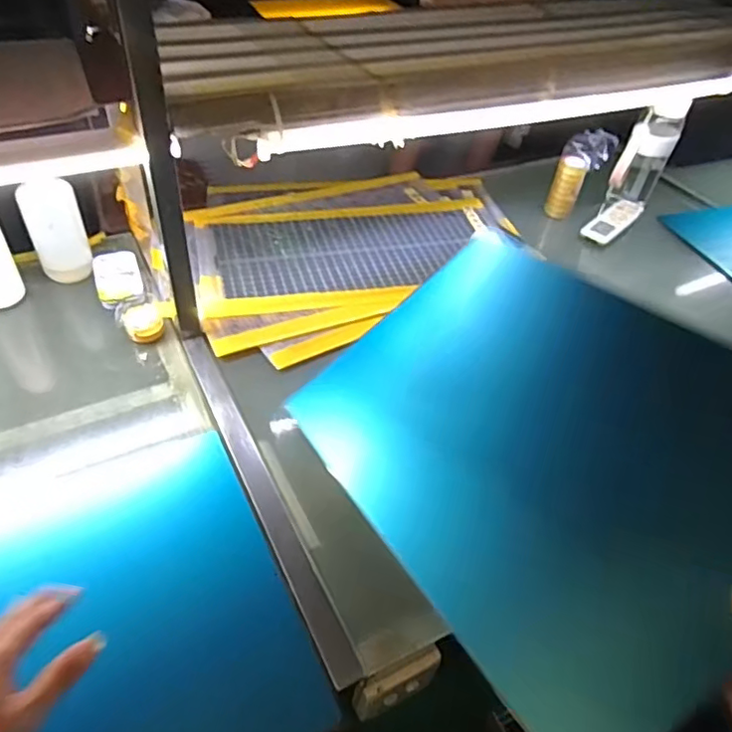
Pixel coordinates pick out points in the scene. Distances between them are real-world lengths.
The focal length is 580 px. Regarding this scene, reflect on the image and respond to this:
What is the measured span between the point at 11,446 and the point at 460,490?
0.61 m

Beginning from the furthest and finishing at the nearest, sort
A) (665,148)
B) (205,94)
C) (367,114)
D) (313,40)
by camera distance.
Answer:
(665,148) → (313,40) → (367,114) → (205,94)

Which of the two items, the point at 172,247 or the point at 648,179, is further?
the point at 648,179

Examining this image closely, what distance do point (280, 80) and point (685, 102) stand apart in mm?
748

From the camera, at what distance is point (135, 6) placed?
526mm

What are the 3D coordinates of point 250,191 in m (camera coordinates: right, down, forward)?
(-0.226, -0.338, 1.118)

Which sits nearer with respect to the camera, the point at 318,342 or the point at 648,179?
the point at 318,342

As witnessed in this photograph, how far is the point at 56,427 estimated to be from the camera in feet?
2.24

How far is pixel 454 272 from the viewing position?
0.78 m

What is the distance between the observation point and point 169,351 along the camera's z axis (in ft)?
2.57

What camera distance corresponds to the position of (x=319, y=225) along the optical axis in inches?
40.70

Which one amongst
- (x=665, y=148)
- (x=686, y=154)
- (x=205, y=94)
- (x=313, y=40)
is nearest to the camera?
(x=205, y=94)

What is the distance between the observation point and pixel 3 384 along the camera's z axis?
72.9cm

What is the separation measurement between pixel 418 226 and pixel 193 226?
398mm

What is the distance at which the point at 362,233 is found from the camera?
1.02m

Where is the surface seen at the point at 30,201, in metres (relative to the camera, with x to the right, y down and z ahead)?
(-0.459, -0.225, 0.774)

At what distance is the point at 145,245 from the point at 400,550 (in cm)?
64.0

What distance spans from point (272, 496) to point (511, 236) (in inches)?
27.47

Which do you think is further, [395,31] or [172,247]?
[395,31]

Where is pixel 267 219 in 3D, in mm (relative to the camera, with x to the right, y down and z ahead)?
(-178, -261, 1027)

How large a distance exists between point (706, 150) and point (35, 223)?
4.596 feet

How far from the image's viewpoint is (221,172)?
1800mm

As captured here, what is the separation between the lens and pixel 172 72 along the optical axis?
61.3 cm
